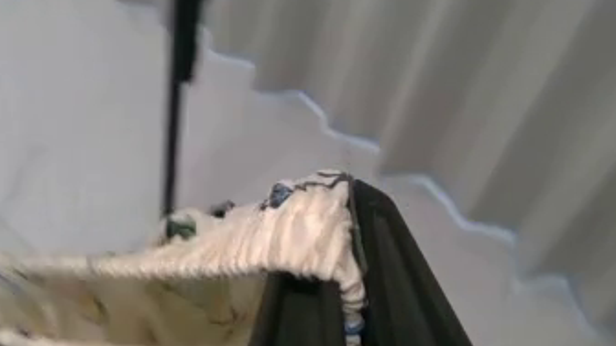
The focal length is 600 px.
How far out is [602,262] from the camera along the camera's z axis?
1.264 metres

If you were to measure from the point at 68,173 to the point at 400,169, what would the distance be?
0.781m

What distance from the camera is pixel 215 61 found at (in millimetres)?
1663

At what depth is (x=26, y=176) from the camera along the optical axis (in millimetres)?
1246

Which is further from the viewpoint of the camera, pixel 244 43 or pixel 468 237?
pixel 244 43

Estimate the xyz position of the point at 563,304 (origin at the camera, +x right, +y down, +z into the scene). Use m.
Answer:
(0.578, 0.301, 1.332)

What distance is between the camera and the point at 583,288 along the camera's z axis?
4.318ft

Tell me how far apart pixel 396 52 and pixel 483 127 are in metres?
0.258

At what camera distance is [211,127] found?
58.50 inches

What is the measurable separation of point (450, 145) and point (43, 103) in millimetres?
978

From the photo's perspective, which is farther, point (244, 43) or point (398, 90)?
point (244, 43)

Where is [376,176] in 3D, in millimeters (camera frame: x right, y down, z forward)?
(168, 12, 1480)

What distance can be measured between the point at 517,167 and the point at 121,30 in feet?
3.673

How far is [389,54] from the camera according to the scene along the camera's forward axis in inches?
54.41

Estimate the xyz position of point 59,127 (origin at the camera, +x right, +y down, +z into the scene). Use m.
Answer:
(-0.583, -0.106, 1.366)

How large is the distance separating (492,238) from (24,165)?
1086 mm

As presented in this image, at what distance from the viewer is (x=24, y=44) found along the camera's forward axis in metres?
1.541

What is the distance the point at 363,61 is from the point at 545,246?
58.6 centimetres

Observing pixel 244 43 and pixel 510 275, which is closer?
pixel 510 275

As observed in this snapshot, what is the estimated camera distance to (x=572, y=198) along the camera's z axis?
1.223 meters

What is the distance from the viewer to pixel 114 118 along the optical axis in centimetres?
143.3
